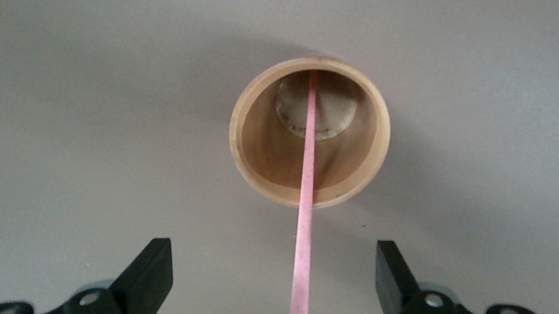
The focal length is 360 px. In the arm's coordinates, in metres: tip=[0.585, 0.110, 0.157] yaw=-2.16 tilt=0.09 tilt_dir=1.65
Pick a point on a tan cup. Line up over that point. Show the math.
Tan cup: at (265, 170)
Going straight down, the gripper lands at: (299, 155)
Error right in the picture ~ -0.012 m
Error up in the picture ~ 0.022 m (measured parallel to the ground, though from here the point appears below the landing spot)
Picture right, in the arm's axes = (cos(yaw), sin(yaw)) = (cos(-2.16), sin(-2.16)) = (-0.556, -0.831)
Picture up, in the arm's axes = (-sin(yaw), cos(yaw)) = (0.831, -0.556)
Move = error right * picture right + error up * picture up = -0.012 * (-0.556, -0.831) + 0.022 * (0.831, -0.556) = (0.025, -0.002) m
Target = tip + move = (0.585, 0.110) + (0.025, -0.002) = (0.610, 0.108) m
Distance to move = sqrt(0.025**2 + (-0.002)**2) = 0.025 m
Lined up before moving (within 0.02 m)? 0.025 >= 0.02, so no
